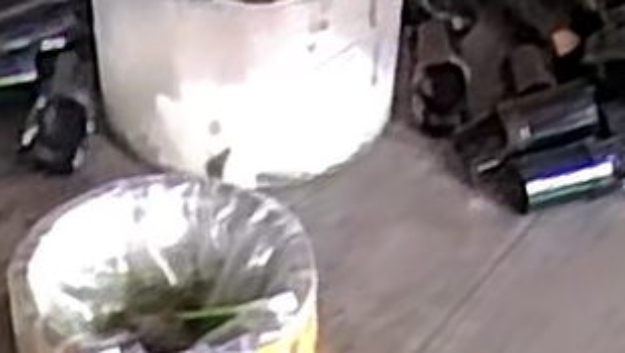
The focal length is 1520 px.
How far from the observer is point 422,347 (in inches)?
18.90

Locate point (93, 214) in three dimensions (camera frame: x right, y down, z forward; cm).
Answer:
(-6.5, 1.2, 46.0)

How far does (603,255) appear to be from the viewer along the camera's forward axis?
1.692ft

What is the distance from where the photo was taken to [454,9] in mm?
633

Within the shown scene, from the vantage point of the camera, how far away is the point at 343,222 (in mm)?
528

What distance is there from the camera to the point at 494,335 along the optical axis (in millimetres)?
484

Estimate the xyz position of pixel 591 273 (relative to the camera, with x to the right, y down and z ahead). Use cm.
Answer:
(9.4, 3.3, 50.9)

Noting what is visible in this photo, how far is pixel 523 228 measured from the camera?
52.2 centimetres

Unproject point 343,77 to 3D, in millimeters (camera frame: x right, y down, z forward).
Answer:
(11, -35, 540)

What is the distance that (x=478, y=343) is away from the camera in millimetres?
481

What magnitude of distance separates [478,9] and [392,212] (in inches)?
5.23

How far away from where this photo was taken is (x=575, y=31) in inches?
23.44

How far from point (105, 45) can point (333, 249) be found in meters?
0.116

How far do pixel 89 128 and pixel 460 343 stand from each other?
16.3 centimetres

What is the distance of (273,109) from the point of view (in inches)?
21.07
